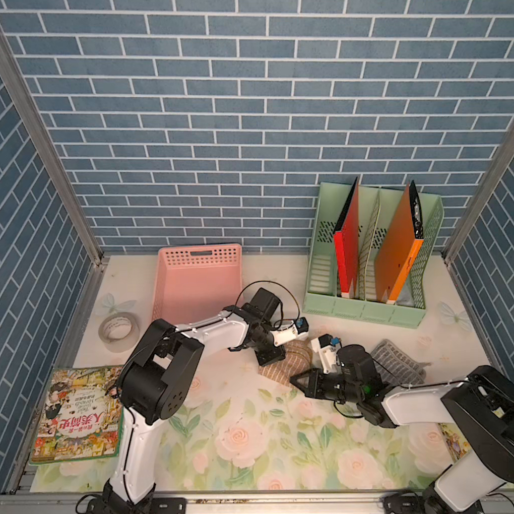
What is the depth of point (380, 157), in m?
1.003
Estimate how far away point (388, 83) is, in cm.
85.8
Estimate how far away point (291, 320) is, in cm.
88.3
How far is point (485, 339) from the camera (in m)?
1.089
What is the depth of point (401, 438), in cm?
85.8
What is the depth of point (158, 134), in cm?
94.9
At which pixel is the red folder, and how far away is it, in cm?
(346, 233), 88.8 cm
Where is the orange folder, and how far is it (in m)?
(397, 253), 0.865 m
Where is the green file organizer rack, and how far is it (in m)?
(377, 207), 1.051 m
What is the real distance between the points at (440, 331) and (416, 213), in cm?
38.0
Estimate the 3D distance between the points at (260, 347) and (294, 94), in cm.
60.1
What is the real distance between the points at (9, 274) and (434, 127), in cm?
108.2
